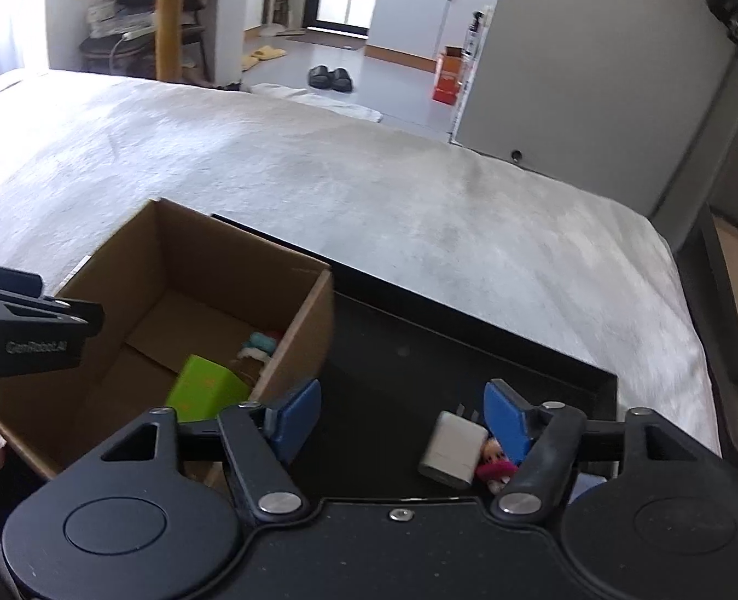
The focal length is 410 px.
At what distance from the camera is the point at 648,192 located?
4.386 ft

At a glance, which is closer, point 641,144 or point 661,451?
point 661,451

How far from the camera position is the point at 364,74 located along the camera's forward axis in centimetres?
207.7

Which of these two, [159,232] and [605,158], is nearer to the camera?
[159,232]

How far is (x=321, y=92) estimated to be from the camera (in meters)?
1.803

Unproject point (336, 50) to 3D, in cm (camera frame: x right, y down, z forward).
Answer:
(-24.9, -165.8, 236.7)

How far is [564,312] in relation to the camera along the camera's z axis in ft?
1.317

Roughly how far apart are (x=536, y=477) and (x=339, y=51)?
2860 millimetres

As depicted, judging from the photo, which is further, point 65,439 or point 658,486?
point 65,439

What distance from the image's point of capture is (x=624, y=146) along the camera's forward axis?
4.125 ft

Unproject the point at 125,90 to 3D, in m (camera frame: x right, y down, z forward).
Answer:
(-0.511, -0.420, 0.649)

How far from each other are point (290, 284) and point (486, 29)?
1.363 metres

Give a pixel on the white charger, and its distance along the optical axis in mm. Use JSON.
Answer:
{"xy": [453, 450], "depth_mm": 263}

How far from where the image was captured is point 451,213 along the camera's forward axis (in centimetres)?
49.6

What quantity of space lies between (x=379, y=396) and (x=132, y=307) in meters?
0.205

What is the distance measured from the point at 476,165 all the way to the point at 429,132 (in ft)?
4.008

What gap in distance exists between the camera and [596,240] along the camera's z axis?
0.493m

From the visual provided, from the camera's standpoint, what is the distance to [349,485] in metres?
0.256
